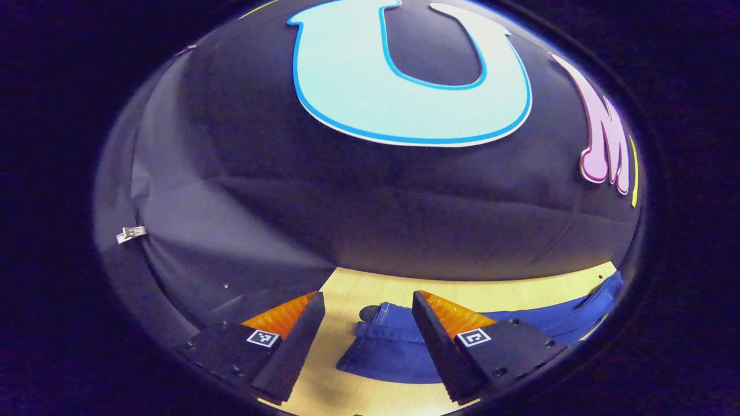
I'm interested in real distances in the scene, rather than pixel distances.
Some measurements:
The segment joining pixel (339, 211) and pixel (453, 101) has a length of 23.9 cm.
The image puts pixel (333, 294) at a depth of 38.0 cm.
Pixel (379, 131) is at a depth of 17.8 cm.
